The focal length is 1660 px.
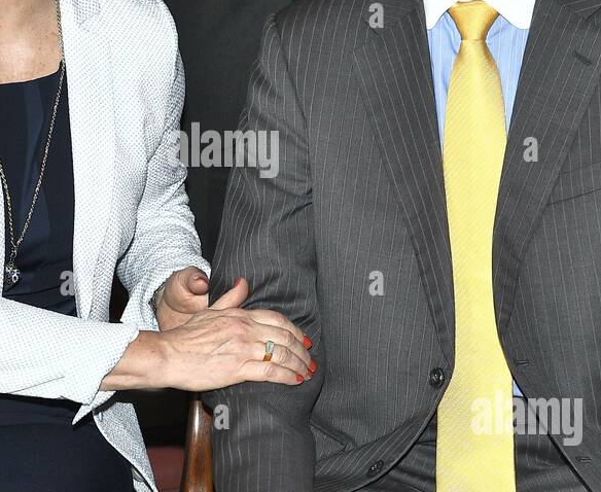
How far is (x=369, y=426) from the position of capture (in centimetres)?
265

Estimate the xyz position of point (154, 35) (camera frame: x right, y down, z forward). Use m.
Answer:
(-0.26, -0.37, 2.90)

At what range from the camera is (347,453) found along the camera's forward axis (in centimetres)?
266

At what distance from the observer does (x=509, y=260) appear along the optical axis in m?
2.57

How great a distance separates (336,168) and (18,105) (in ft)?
1.85

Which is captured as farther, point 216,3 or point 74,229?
point 216,3

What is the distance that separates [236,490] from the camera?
8.20 ft

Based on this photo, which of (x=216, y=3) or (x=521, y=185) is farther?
(x=216, y=3)

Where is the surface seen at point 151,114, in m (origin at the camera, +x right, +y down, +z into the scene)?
(-0.26, -0.23, 2.87)

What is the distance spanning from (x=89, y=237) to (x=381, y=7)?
0.61 m

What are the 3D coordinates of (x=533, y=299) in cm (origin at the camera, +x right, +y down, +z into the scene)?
(36, 8, 258)

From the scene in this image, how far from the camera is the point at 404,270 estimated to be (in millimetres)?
2610

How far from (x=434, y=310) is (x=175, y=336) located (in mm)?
403

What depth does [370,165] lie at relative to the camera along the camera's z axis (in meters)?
2.62

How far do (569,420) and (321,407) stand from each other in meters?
0.40

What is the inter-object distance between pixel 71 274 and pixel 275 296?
1.28ft

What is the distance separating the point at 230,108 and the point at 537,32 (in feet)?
3.26

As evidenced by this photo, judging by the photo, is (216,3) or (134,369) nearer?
(134,369)

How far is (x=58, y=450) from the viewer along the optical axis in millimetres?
2667

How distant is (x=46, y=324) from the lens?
8.31 feet

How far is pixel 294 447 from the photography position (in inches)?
100
